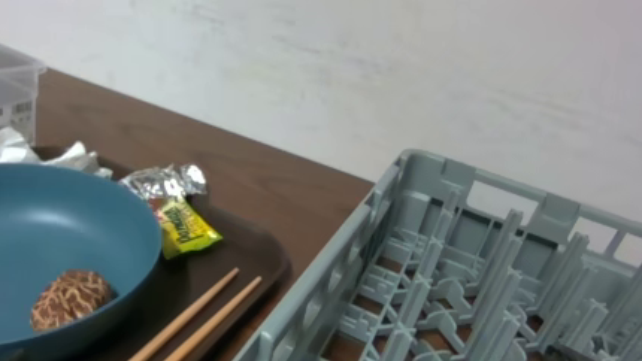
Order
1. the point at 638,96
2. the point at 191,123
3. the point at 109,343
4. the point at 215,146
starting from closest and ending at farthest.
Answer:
the point at 109,343 < the point at 638,96 < the point at 215,146 < the point at 191,123

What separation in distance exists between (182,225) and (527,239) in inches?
12.78

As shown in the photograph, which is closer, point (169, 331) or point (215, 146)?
point (169, 331)

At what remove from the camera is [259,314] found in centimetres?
35.6

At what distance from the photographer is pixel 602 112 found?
0.53 meters

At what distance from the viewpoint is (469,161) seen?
59.4 centimetres

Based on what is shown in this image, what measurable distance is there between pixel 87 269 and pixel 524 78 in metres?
0.48

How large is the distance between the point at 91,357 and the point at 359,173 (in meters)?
0.43

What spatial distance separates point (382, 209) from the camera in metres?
0.41

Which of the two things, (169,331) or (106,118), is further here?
(106,118)

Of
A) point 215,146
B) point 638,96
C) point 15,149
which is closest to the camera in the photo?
point 15,149

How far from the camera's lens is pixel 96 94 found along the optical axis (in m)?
0.70

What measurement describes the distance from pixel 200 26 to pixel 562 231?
1.649 feet

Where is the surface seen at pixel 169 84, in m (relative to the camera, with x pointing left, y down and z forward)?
(0.221, -0.139, 0.701)

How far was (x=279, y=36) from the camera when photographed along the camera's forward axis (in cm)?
62.5

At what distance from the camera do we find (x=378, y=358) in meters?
0.33

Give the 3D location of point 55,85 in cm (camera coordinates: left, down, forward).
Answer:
(39.0, -14.0, 69.7)

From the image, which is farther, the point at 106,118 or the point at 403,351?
the point at 106,118

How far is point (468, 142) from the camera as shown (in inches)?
23.16

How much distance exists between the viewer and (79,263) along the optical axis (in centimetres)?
35.4

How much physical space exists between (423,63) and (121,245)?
0.39 metres

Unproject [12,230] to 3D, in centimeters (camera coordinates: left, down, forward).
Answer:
(24.3, 3.9, 36.4)

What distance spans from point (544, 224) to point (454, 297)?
0.12 metres
